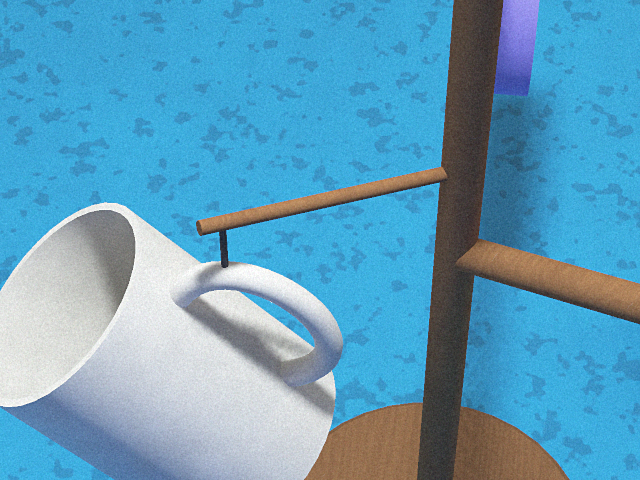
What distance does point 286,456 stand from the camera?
688 millimetres

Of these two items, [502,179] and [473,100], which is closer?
[473,100]

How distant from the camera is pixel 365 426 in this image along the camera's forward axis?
0.894 m

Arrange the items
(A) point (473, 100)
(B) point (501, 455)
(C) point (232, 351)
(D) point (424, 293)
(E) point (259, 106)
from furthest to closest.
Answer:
1. (E) point (259, 106)
2. (D) point (424, 293)
3. (B) point (501, 455)
4. (C) point (232, 351)
5. (A) point (473, 100)

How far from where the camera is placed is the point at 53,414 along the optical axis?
2.138 feet

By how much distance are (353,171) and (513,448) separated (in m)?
0.192

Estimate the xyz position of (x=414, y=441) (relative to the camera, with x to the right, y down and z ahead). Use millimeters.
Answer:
(44, 93, 889)

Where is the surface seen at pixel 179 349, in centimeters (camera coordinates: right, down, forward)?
(-4.8, 3.7, 65.5)

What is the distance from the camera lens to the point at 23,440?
905mm

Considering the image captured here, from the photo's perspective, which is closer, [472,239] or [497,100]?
[472,239]

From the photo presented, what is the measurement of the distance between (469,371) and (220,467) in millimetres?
274

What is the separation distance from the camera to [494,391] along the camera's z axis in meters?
0.922

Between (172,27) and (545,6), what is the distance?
0.687ft

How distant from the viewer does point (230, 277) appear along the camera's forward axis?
643 millimetres

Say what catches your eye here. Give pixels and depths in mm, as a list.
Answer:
- mug (163, 356): 651 mm

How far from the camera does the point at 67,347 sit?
2.359ft

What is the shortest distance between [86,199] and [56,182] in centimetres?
2.0

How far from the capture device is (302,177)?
1004 millimetres
